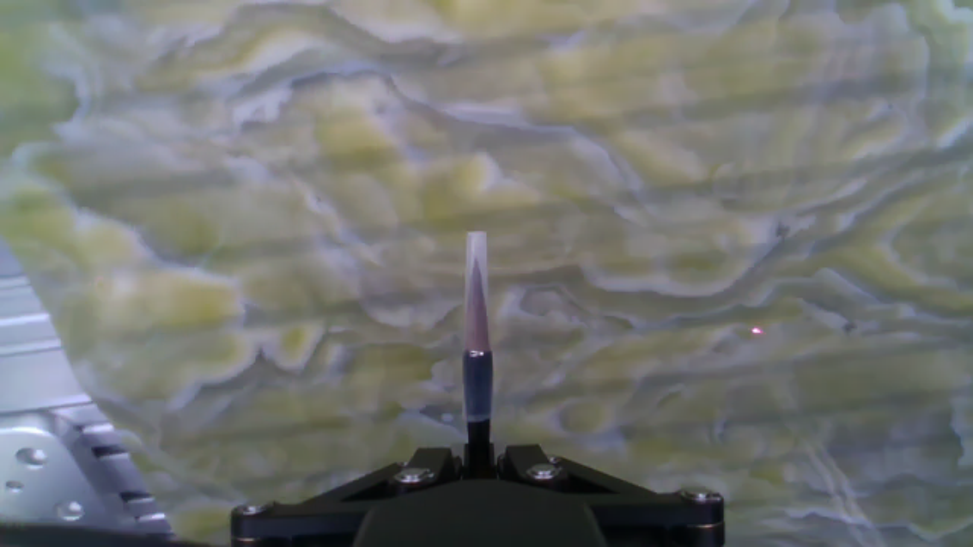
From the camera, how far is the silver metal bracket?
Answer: 38.9 cm
